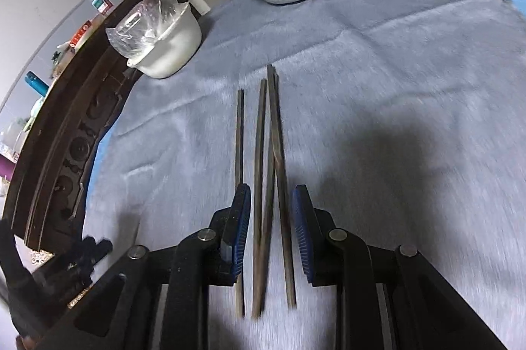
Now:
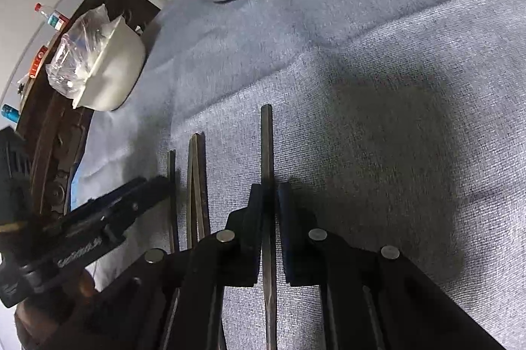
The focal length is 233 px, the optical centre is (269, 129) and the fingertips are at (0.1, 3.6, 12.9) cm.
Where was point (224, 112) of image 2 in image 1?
[290, 62]
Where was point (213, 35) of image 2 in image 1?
[274, 24]
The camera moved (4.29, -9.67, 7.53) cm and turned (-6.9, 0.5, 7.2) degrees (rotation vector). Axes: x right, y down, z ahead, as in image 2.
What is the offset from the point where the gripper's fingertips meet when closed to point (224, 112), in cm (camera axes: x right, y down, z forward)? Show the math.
In image 1: (290, 62)
Lens distortion: small
Without the rotation = (290, 62) rotated by (6.9, -0.5, -7.2) degrees = (278, 28)
Shift in y = 28 - 112 = -84 px
Pixels from centre = 28 - 129 = -101 px
Depth = (focal length × move down - pixels from centre × move ahead) / shift = (233 × (-9.67) - (-101) × 7.53) / (-84) = (-2253.11 - (-760.53)) / (-84) = -1492.58 / (-84) = 17.8 cm
Right of the camera = (x - centre x) × depth / focal length = (224 - 269) × 17.8 / 233 = -3.4 cm
Down from the camera = (y - centre y) × depth / focal length = (112 - 129) × 17.8 / 233 = -1.3 cm
From the fingertips = (right, down, depth) - fingertips = (-3.4, -1.3, 17.8) - (0.1, 3.6, 12.9) = (-3.5, -4.9, 4.9) cm
Between the fingers? no
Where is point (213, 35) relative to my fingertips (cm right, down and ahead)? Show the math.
In image 1: (274, 24)
Lens distortion: too large to triangulate
Estimated depth ≈ 23.2 cm
Right of the camera ≈ -5.9 cm
Down from the camera ≈ -10.2 cm
From the fingertips = (right, down, depth) - fingertips = (-5.9, -10.2, 23.2) - (0.1, 3.6, 12.9) = (-6.0, -13.8, 10.3) cm
Between the fingers? no
